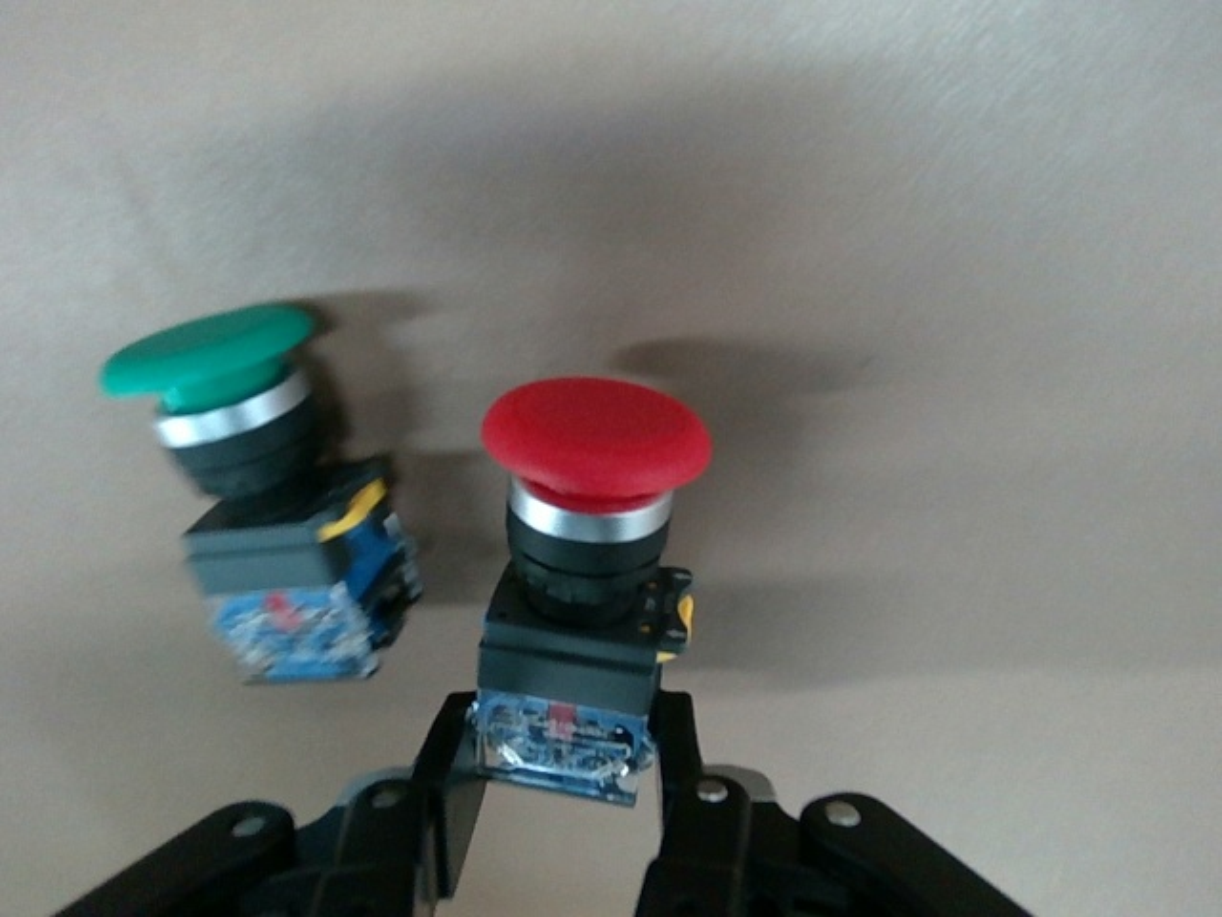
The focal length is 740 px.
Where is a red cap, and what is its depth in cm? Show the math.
Location: (592, 444)
Endpoints: (484, 445), (709, 445)
Apparent size = 709 - 484 = 225 px
Actual size ≈ 3.9 cm
Depth = focal length × actual size / apparent size = 740 × 3.9 / 225 = 12.8 cm
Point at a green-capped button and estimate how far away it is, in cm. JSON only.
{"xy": [214, 362], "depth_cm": 13.9}
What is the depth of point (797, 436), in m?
0.155
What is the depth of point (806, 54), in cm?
12.5
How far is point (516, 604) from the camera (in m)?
0.140
